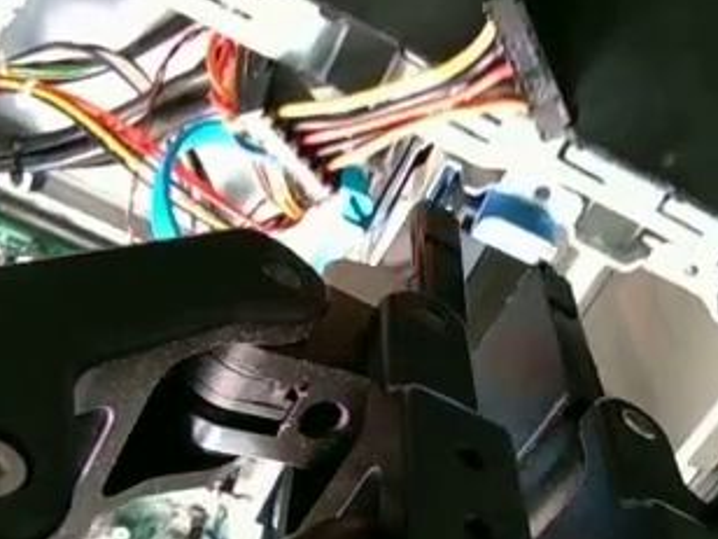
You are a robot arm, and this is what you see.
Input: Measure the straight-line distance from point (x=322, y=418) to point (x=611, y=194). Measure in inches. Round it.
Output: 3 inches or so.
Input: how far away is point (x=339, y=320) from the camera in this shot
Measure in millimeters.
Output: The camera is 118 millimeters from point (x=339, y=320).
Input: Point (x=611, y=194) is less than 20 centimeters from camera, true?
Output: yes
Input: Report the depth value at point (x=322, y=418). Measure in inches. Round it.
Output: Estimated at 4 inches.
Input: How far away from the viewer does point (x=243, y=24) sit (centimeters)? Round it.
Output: 17 centimeters or so.
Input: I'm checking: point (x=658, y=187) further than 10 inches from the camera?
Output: no
